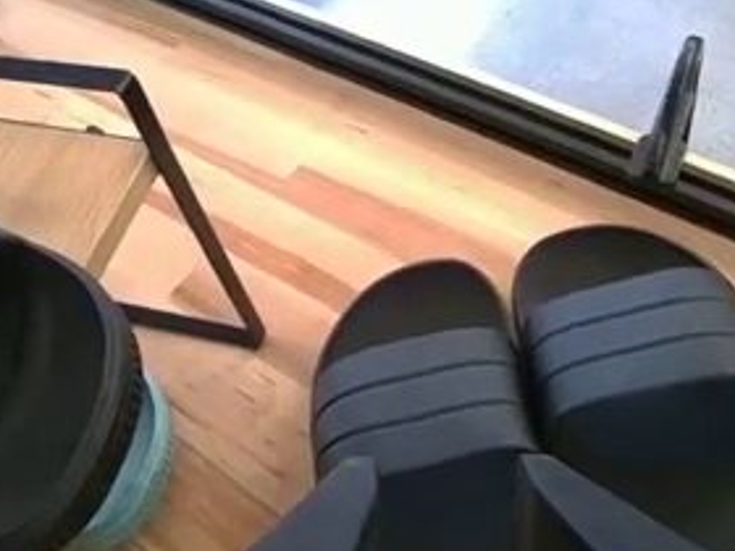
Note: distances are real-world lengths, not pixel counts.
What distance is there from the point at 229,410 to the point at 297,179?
150mm

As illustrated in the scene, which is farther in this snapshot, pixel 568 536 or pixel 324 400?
pixel 324 400

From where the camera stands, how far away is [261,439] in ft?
1.36

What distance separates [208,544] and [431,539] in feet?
0.39

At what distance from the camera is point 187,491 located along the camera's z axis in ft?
1.33

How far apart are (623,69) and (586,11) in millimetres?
187

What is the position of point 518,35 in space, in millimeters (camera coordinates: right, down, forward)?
(314, -495, 1800)

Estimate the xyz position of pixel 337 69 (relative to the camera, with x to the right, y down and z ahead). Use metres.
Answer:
(-0.019, -0.128, 0.545)

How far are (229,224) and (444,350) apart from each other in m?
0.19

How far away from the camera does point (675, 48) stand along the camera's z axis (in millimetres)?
1701

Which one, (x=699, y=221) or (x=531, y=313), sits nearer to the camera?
(x=531, y=313)

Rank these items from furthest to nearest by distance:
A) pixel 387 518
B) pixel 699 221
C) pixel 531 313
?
1. pixel 699 221
2. pixel 531 313
3. pixel 387 518

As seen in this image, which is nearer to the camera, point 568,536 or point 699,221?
point 568,536

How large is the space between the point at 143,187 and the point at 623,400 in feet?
0.66

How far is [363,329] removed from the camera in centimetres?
39.5

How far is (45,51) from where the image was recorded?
24.42 inches

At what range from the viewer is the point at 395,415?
341mm

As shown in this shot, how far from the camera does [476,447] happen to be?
0.32 m

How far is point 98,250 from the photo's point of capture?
0.32 meters

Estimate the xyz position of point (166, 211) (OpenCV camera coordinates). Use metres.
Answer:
(-0.119, -0.038, 0.512)

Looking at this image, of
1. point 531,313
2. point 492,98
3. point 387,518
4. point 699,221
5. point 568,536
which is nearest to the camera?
point 568,536

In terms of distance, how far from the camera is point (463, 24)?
185.1cm

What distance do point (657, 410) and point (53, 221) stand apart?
23.9 cm
